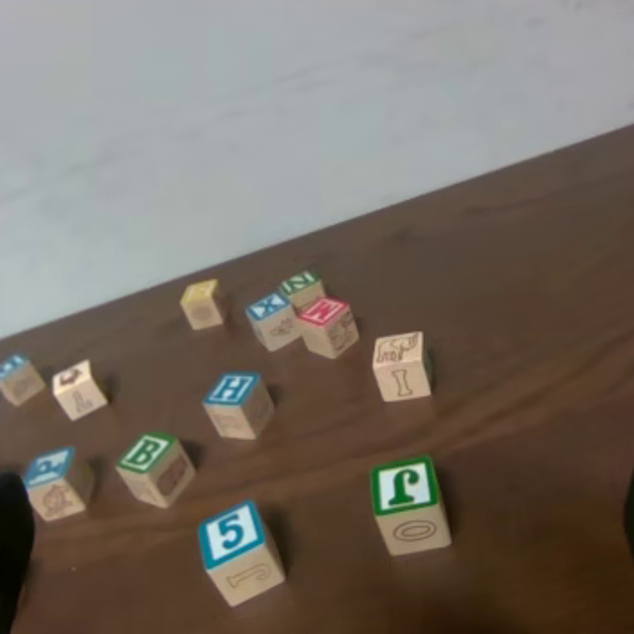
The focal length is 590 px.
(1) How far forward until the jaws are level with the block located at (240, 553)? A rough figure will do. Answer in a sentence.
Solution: The approach depth from the fingertips to the block located at (240, 553) is about 12 centimeters.
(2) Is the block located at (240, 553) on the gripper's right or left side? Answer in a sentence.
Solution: Compared with the jaws, the block located at (240, 553) is off to the left.
